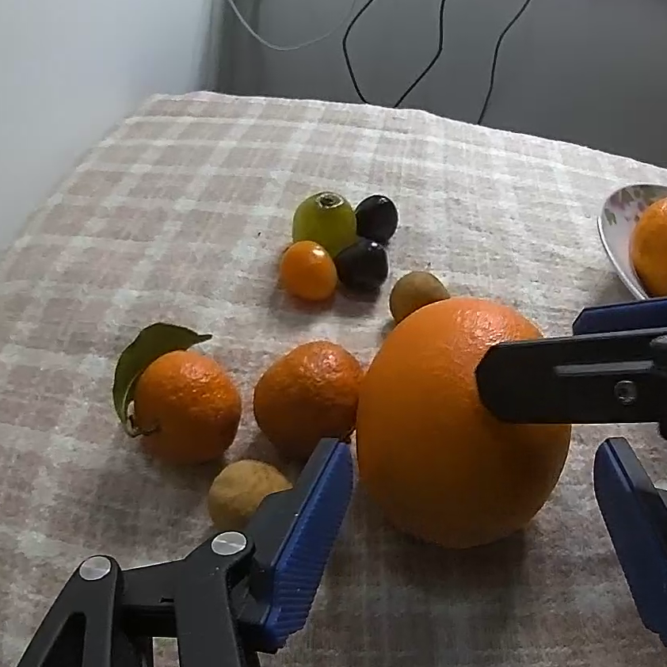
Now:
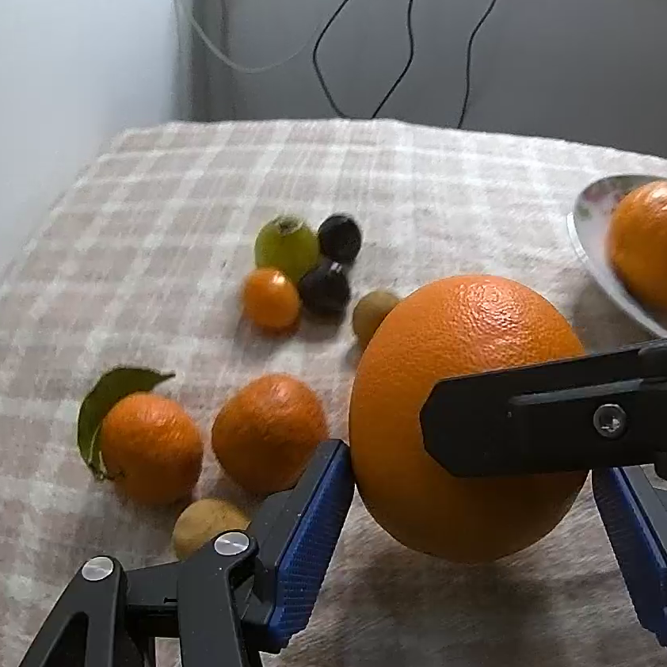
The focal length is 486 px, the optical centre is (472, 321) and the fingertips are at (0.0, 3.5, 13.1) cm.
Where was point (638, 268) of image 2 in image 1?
[659, 274]
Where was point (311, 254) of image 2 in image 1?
[350, 231]
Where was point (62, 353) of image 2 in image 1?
[87, 308]
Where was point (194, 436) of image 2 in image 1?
[235, 397]
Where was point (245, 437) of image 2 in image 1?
[295, 397]
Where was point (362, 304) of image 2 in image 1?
[401, 283]
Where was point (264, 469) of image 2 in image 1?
[309, 430]
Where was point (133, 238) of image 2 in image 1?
[164, 200]
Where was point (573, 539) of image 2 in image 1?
[592, 520]
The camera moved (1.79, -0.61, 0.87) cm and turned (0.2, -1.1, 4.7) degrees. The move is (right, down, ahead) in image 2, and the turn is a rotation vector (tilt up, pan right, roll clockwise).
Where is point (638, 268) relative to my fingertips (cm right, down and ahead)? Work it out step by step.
Same point in image 1: (659, 274)
Lens distortion: too large to triangulate
Depth by eye ≈ 22.1 cm
Right of the camera ≈ 7.9 cm
Down from the camera ≈ -2.5 cm
From the fingertips = (right, down, depth) − fingertips = (7.9, -2.5, 22.1) − (0.0, 3.5, 13.1) = (7.9, -6.0, 9.0) cm
Would the fingertips close on that exact spot? no
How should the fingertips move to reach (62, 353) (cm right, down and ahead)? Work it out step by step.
Same point in image 1: (87, 308)
Lens distortion: too large to triangulate
Depth by eye ≈ 16.3 cm
Right of the camera ≈ -18.9 cm
Down from the camera ≈ 1.5 cm
From the fingertips = (right, down, depth) − fingertips = (-18.9, 1.5, 16.3) − (0.0, 3.5, 13.1) = (-18.9, -2.0, 3.2) cm
Would the fingertips close on that exact spot? no
